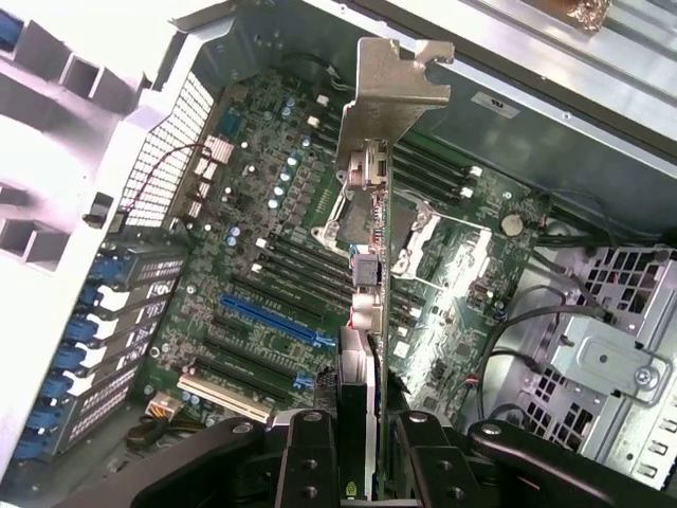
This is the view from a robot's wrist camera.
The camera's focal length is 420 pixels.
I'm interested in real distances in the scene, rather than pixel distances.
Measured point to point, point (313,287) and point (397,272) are 8 centimeters apart.
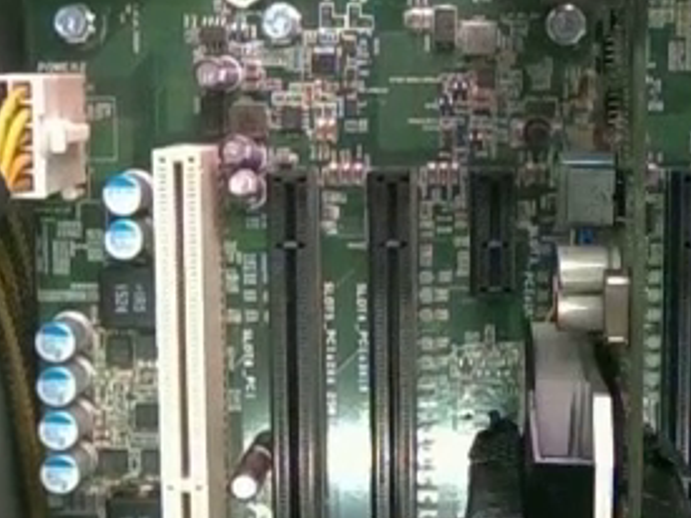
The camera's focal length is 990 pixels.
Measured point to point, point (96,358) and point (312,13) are 8 centimeters apart.
